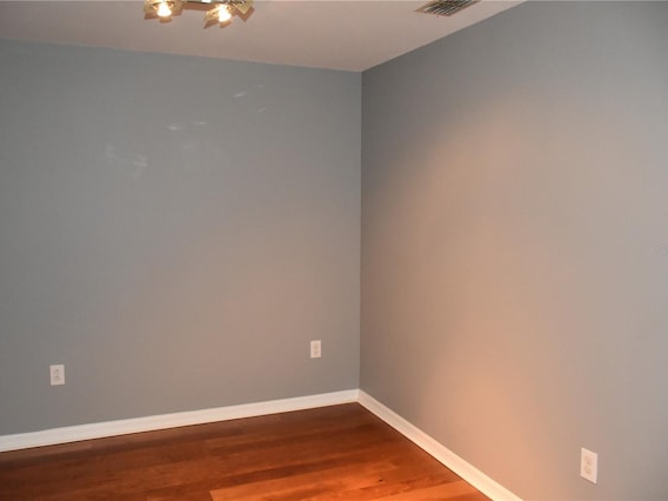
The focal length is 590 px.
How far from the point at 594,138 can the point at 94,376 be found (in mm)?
2901

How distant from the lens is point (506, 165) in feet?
8.90

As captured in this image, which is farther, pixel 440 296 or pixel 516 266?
pixel 440 296

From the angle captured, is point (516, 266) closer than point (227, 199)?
Yes

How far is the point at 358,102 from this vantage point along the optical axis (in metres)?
3.99

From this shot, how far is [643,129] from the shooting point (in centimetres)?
208

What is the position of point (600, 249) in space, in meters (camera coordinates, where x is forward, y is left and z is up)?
(2.25, -1.00, 0.00)

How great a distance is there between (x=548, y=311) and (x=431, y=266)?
88 centimetres

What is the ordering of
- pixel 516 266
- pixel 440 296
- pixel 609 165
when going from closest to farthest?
pixel 609 165, pixel 516 266, pixel 440 296

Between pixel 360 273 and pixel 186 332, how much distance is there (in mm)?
1223

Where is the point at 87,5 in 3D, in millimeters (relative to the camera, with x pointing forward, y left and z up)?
(2598, 1086, 1081)

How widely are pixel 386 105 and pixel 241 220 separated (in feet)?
3.77

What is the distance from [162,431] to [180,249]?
1.10 metres

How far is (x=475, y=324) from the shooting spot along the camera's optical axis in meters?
2.95

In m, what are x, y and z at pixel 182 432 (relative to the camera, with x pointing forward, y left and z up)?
(3.57, 0.91, -1.10)

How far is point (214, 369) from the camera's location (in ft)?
12.2

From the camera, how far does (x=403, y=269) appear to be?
140 inches

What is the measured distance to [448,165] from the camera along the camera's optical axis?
10.2 feet

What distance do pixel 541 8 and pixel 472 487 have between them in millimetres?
2223

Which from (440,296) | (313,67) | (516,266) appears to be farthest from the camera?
(313,67)

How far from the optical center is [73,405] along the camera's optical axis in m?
3.41

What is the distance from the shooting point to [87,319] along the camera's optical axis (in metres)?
3.40

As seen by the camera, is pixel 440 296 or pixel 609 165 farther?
pixel 440 296
